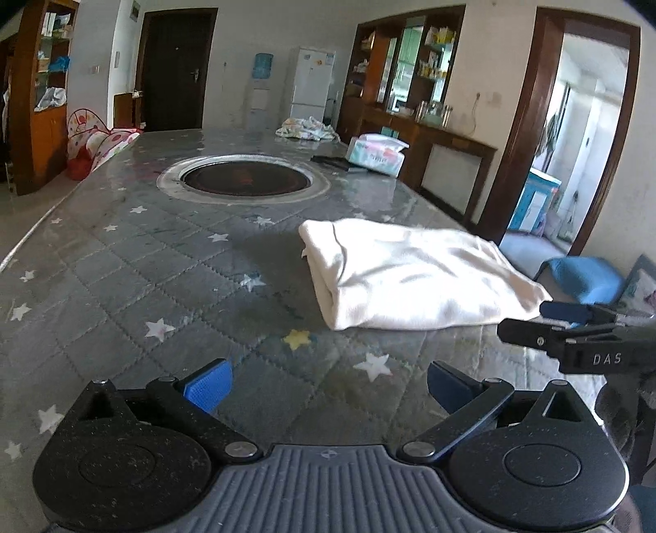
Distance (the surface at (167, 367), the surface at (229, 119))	175.7 inches
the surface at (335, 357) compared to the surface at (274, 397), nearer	The surface at (274, 397)
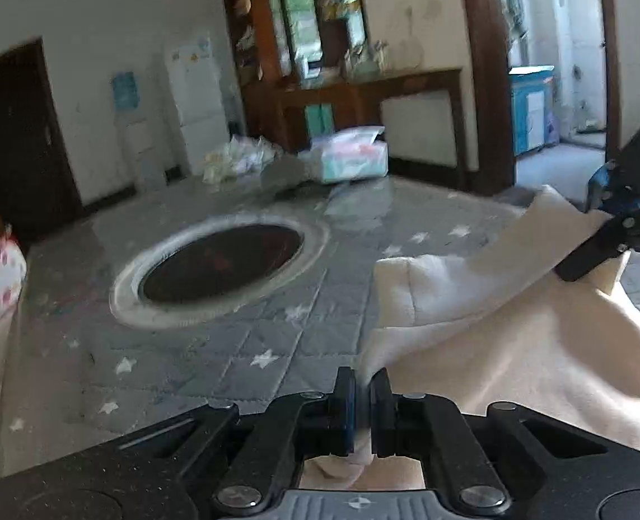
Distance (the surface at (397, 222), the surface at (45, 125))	171.0 inches
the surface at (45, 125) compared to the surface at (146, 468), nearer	The surface at (146, 468)
